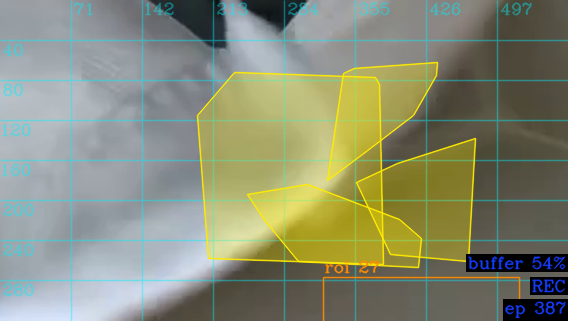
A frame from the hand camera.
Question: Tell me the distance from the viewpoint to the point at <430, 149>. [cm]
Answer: Looks like 29.9 cm.

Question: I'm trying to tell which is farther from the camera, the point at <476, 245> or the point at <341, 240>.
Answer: The point at <341, 240> is the more distant one.

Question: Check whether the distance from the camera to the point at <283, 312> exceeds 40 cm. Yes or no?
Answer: No.

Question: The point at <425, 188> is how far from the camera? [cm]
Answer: 26.9 cm from the camera.

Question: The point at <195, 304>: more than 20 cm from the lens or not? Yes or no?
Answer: Yes.

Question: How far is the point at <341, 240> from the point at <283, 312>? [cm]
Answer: 5.3 cm

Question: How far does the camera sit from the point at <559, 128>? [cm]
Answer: About 26.4 cm.

